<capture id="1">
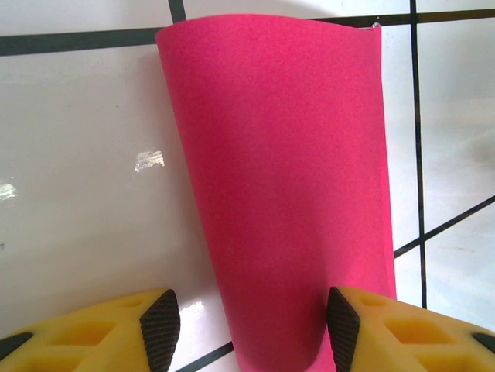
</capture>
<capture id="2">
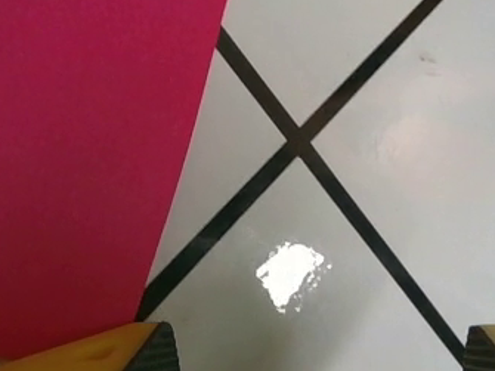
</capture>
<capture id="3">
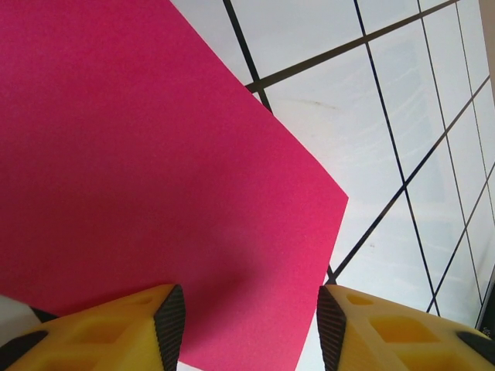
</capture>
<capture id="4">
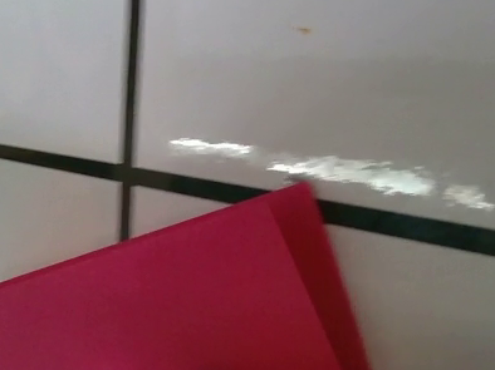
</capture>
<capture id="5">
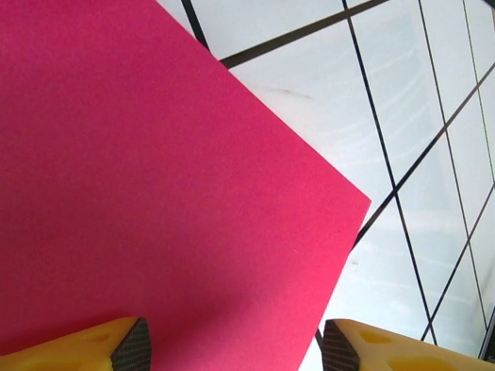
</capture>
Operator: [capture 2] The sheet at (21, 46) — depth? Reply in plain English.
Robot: It's 9.3 centimetres away.
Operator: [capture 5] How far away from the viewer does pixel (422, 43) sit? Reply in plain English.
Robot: Pixel (422, 43) sits about 25.8 centimetres away.
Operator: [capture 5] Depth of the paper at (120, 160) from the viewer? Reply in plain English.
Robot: About 10.0 centimetres.
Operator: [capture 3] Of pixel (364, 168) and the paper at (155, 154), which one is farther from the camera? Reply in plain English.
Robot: Pixel (364, 168) is more distant.
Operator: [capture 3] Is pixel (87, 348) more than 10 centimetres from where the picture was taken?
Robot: No.
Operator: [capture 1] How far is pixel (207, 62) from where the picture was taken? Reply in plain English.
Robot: Depth: 6.6 centimetres.
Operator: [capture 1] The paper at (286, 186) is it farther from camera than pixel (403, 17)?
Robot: No.
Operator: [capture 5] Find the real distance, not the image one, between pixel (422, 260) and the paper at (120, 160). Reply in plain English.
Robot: It comes to 21.6 centimetres.
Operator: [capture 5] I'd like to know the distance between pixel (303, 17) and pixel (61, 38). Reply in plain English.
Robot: Close to 10.7 centimetres.
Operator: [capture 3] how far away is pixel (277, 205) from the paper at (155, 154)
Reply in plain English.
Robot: Estimated: 5.6 centimetres.
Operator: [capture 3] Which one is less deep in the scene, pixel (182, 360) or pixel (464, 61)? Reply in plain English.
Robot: Looks like pixel (182, 360).
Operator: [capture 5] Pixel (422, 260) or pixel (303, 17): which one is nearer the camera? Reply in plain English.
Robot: Pixel (303, 17) is in front.
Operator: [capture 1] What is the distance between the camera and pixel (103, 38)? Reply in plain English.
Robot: Maybe 7.4 centimetres.
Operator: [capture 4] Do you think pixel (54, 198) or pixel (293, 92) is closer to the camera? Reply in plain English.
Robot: Pixel (293, 92) is nearer.
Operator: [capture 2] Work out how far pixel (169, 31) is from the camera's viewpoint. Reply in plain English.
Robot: I'd estimate 10.5 centimetres.
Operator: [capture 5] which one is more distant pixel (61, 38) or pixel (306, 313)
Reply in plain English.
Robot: Pixel (306, 313) is further.
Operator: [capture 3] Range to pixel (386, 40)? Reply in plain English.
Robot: The camera is 20.0 centimetres from pixel (386, 40).
